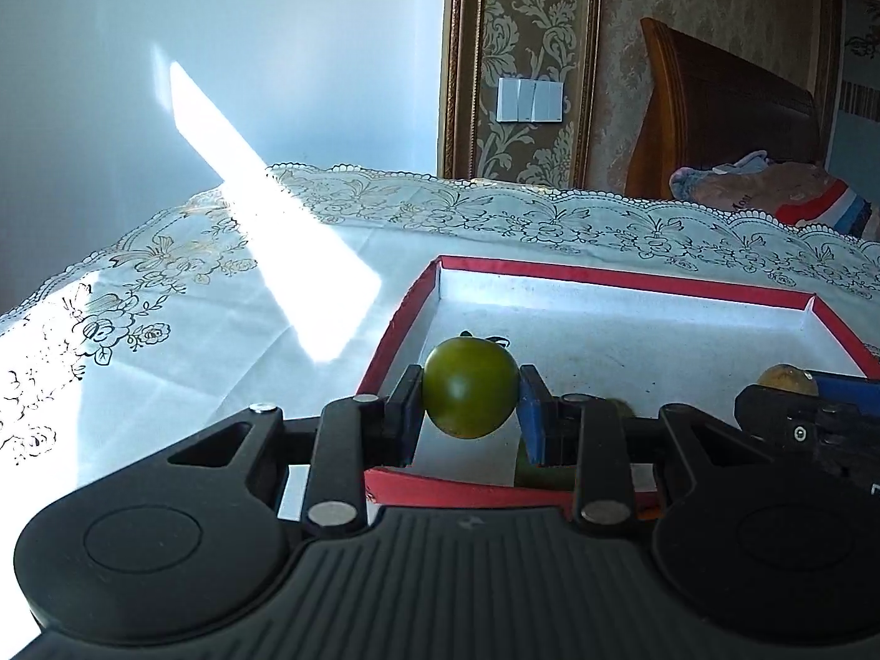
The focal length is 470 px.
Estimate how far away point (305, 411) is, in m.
0.227
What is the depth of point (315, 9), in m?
0.688
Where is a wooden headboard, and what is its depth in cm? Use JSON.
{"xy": [716, 109], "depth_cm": 125.3}
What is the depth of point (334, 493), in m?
0.066
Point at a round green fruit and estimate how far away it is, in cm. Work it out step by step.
Position in the image: (469, 377)
Edge pixels: (466, 439), (474, 337)
Span in pixels = √((474 − 466)² + (439 − 337)²) = 102 px
Physical span ≈ 3.2 cm
Depth = focal length × physical span / span in pixels = 470 × 3.2 / 102 = 14.7 cm
